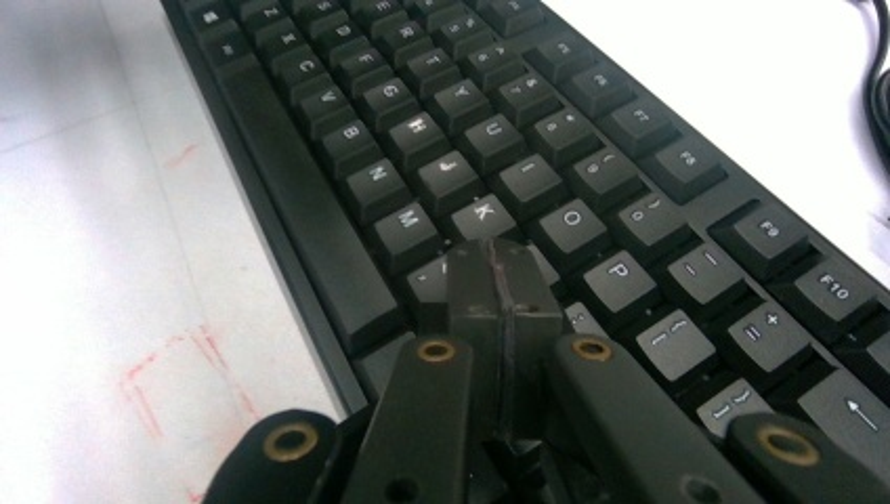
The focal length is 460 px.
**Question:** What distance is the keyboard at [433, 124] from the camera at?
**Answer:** 14.1 centimeters

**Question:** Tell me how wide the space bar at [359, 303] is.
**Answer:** 1.6 centimeters

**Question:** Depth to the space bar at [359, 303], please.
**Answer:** 11.7 centimeters

